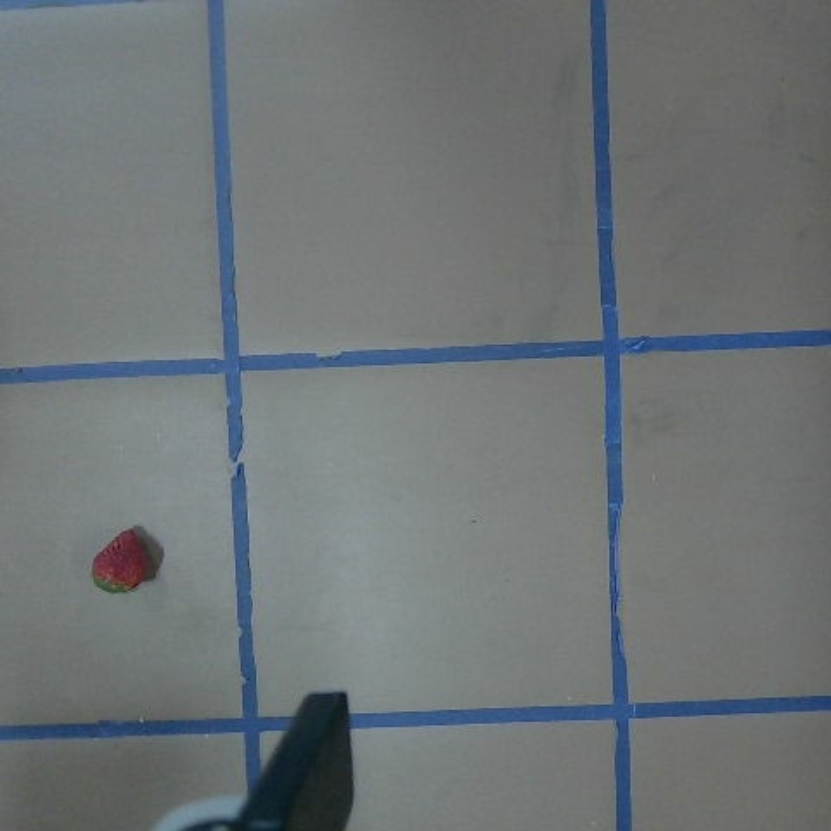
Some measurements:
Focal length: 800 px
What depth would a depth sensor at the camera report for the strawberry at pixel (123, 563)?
About 50.0cm
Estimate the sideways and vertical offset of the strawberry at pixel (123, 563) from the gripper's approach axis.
Left: 26.8cm, then down: 6.8cm
